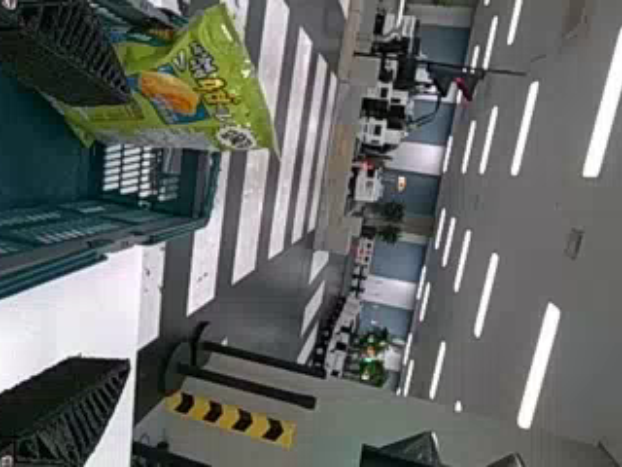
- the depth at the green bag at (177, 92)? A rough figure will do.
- About 0.35 m
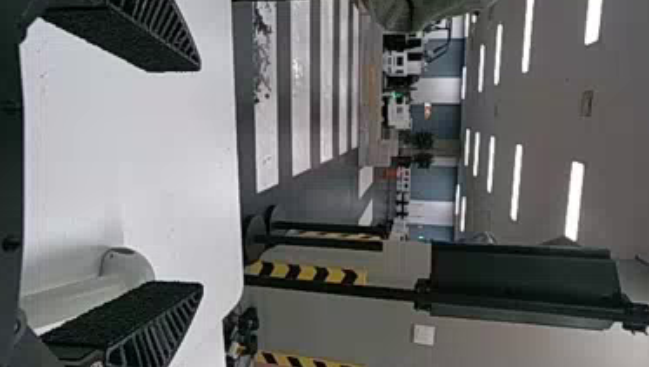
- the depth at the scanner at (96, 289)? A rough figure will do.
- About 0.38 m
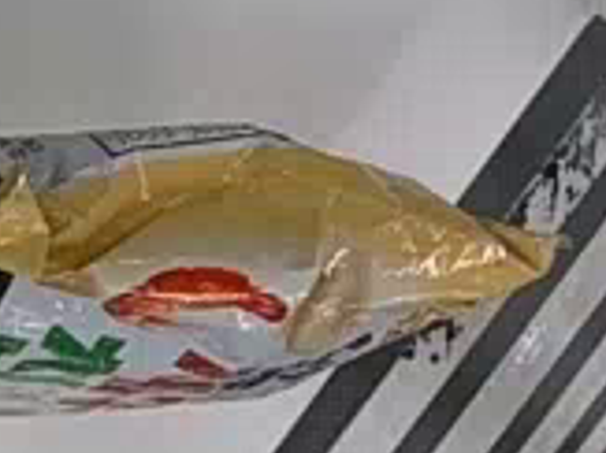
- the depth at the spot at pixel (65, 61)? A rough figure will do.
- About 0.36 m
